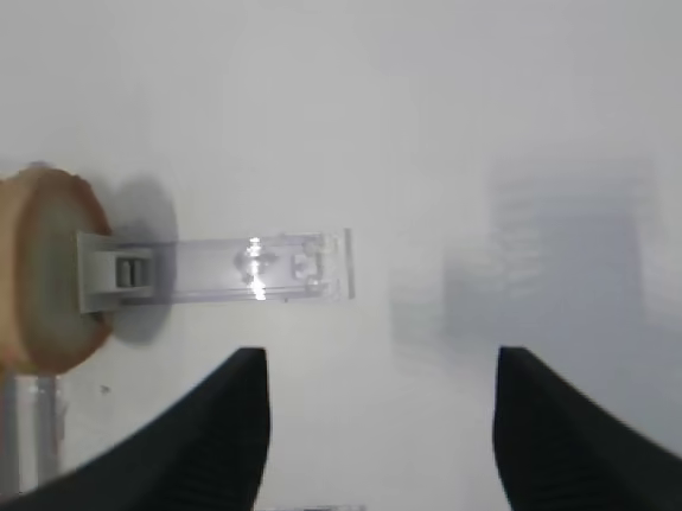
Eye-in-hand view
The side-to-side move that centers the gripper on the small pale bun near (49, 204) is 0.139 metres to the left.
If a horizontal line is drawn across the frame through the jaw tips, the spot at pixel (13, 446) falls below it.
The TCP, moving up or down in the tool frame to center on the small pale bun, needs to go 0.002 metres up.
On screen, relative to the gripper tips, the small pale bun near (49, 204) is higher.
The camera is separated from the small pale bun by 0.245 metres.
